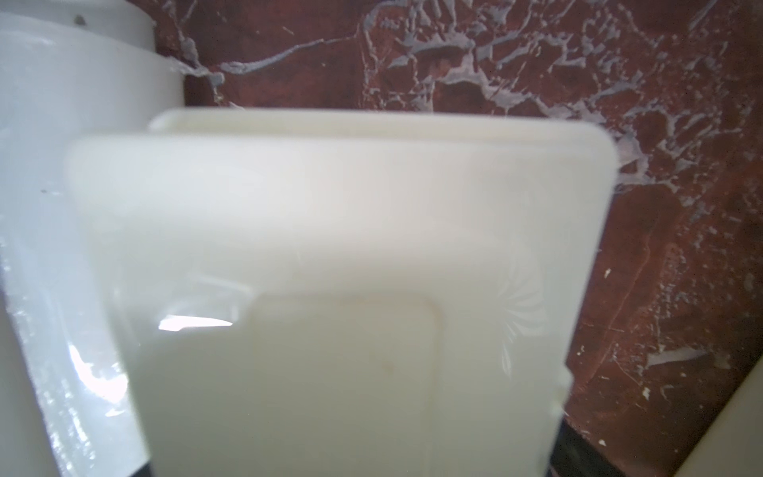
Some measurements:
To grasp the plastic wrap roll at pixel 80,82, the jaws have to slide left.
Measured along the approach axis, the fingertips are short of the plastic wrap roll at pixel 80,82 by 26 millimeters.
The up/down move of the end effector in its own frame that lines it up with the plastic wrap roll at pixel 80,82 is 90 millimeters up.
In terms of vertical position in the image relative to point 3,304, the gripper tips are further down.
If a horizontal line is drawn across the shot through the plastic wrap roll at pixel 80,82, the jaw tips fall below it.
